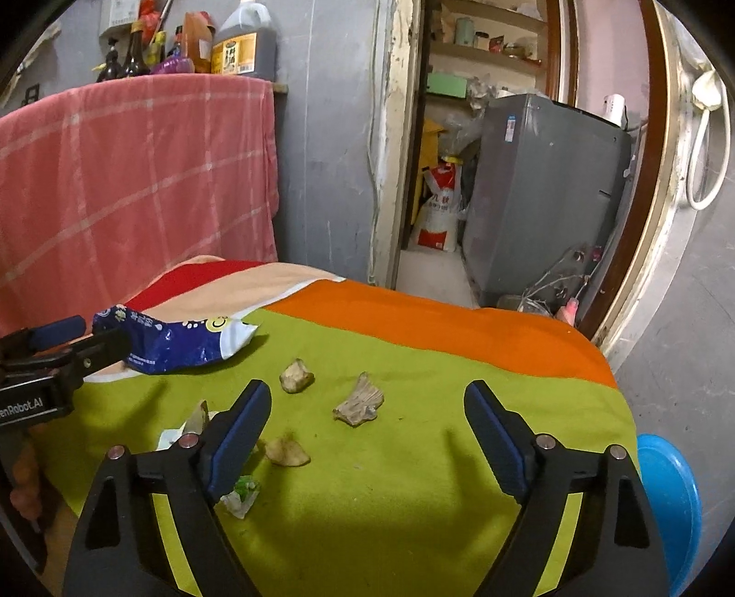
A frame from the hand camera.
### i need the depth for the surface at <494, 323>
The camera is 0.233 m from the surface at <494, 323>.

### For my depth test, please say which of the surface at <468, 151> and the surface at <358, 493> is the farther object.
That would be the surface at <468, 151>.

### I want the one farther from the camera, the surface at <330, 464> or the surface at <327, 239>.
The surface at <327, 239> is deeper.

### What depth would a depth sensor at the camera report for the surface at <140, 434>?
It's roughly 0.122 m from the lens.

### What's the camera depth reading for the surface at <154, 362>?
Roughly 0.162 m from the viewpoint.

### Tell me how far it is between the surface at <358, 493> and the surface at <468, 151>.
Estimated: 1.531 m.

### So how far is the surface at <140, 434> from the surface at <330, 464>?
Close to 0.124 m.

